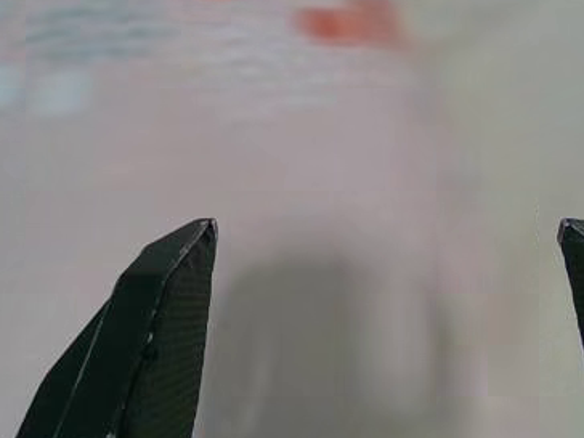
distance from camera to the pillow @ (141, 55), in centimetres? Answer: 27.2cm.
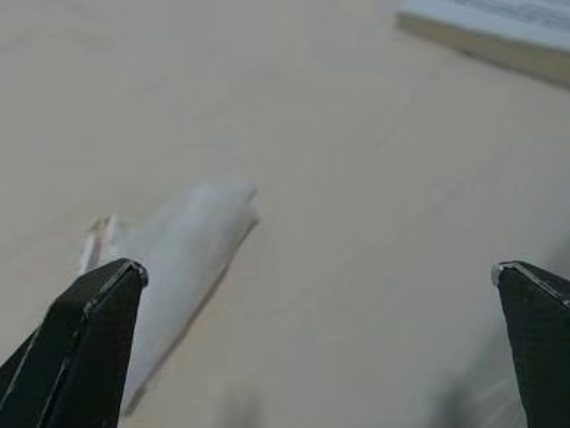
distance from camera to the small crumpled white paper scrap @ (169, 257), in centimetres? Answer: 26.0cm.
